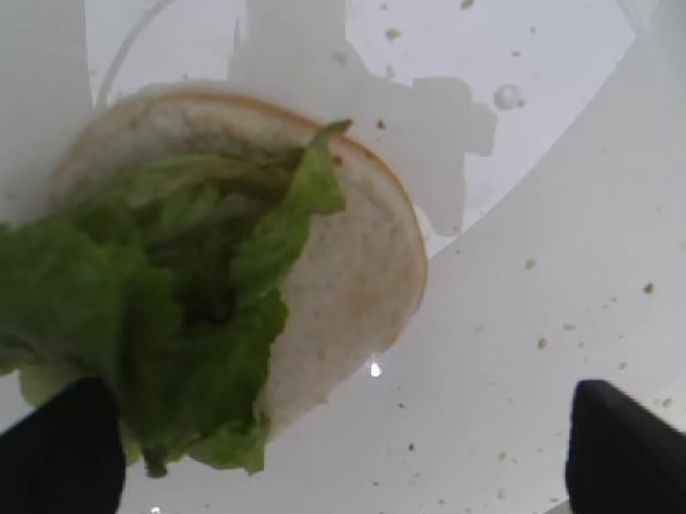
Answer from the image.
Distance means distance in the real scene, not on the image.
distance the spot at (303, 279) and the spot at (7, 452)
Estimated: 7.6 centimetres.
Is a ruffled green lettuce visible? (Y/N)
Y
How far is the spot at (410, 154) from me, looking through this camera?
It's about 15.7 centimetres away.
